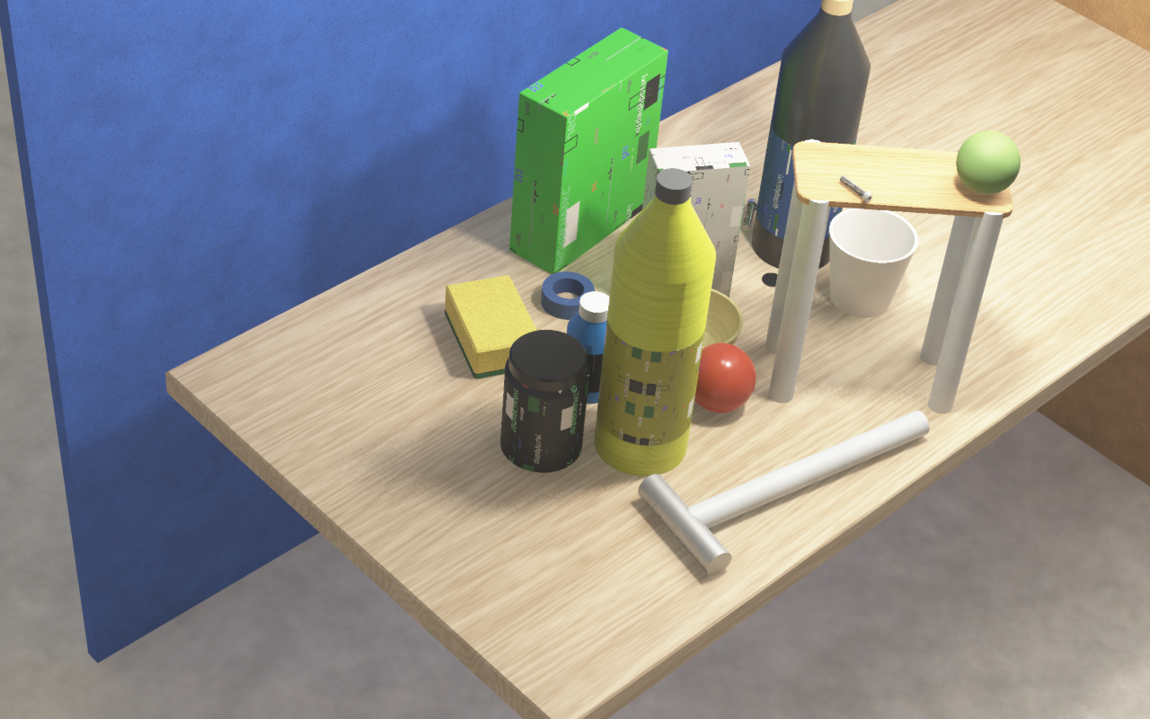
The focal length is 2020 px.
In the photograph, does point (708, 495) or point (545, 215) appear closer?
point (708, 495)

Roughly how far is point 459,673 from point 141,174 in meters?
0.764

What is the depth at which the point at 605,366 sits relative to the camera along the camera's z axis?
1822 mm

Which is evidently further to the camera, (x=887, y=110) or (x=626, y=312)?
(x=887, y=110)

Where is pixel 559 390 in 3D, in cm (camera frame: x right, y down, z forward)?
(-1.4, 2.8, 179.7)

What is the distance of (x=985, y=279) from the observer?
6.088ft

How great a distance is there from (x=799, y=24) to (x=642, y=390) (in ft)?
3.645

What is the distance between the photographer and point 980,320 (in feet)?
6.809

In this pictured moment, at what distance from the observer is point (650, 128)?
209.6cm

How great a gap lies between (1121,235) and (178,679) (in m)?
1.210

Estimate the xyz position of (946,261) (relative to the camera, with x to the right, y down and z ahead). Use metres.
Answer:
(0.356, -0.094, 1.938)

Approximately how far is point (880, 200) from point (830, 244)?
9.16 inches

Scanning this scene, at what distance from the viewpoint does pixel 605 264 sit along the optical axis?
2099 mm

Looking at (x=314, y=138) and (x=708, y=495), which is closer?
(x=708, y=495)

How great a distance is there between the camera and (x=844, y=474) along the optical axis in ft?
6.213

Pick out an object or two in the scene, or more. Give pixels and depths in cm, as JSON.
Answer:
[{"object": "box", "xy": [585, 148], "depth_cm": 200.5}, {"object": "bottle", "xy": [654, 332], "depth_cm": 175.6}]

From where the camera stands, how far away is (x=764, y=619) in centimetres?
256.0

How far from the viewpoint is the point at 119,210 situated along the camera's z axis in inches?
80.84
